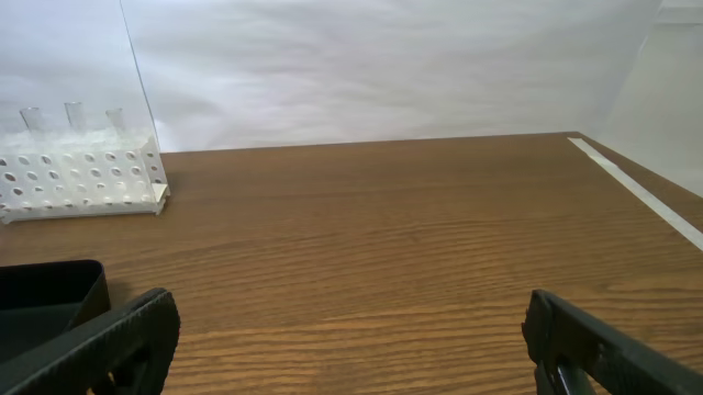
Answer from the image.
Checking the spot at <486, 269> against the spot at <404, 81>, the farther from the camera turns out to be the spot at <404, 81>.
Checking the spot at <566, 319> against the spot at <204, 61>, the farther from the camera turns out to be the spot at <204, 61>.
Checking the spot at <307, 153> against the spot at <375, 350>, the farther from the camera turns out to be the spot at <307, 153>.
The depth of the spot at <305, 169> is 0.55 m.
